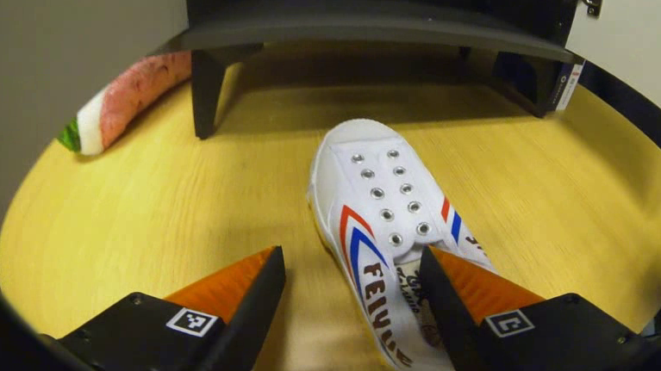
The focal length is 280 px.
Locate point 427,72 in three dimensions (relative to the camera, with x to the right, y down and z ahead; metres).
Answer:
(0.154, -0.201, 0.384)

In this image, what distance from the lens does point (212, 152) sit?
251 millimetres

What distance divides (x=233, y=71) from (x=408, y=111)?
0.27m

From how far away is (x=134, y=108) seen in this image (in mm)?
255

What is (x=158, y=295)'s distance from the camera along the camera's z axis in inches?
6.22

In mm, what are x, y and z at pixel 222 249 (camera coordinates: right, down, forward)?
(-79, 56, 189)

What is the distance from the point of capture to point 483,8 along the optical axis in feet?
1.13

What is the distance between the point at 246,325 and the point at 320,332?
0.243 feet

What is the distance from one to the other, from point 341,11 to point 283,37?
10.0 cm

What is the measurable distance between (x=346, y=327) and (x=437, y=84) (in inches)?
14.60

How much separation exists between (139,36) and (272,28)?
102 mm

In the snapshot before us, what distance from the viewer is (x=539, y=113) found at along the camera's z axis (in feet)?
0.99

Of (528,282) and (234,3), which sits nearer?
(528,282)

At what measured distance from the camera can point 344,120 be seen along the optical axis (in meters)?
0.29

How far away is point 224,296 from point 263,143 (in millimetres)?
189

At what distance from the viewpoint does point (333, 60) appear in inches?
15.67

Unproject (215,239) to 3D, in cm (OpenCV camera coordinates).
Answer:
(-8.7, 4.9, 19.4)

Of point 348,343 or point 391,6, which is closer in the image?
point 348,343

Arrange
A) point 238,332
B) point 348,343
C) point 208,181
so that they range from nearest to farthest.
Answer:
1. point 238,332
2. point 348,343
3. point 208,181

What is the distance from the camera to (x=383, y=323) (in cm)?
12.1

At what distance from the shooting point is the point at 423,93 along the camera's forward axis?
13.32 inches

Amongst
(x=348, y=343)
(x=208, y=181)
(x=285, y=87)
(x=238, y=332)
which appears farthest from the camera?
(x=285, y=87)

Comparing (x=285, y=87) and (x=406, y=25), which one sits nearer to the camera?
(x=406, y=25)
